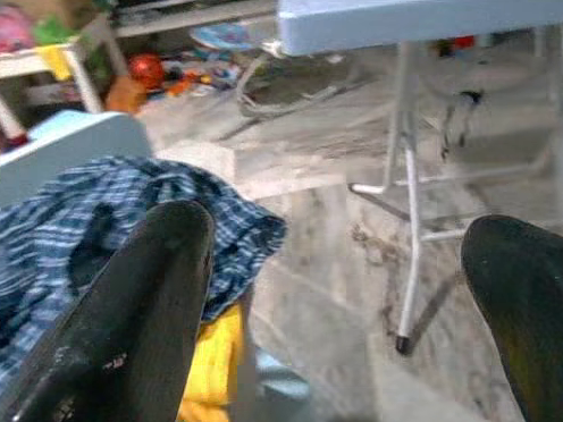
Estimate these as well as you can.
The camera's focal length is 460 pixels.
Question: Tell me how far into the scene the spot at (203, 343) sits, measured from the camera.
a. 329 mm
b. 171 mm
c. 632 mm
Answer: a. 329 mm

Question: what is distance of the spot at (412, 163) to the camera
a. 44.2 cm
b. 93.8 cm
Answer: b. 93.8 cm

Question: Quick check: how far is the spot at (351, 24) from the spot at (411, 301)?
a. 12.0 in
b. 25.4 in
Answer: b. 25.4 in

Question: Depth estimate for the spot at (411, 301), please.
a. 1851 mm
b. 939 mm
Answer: b. 939 mm

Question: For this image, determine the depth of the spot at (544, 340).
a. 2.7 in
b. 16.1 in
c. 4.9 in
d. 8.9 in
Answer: a. 2.7 in

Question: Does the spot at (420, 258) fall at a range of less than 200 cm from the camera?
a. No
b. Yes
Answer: b. Yes

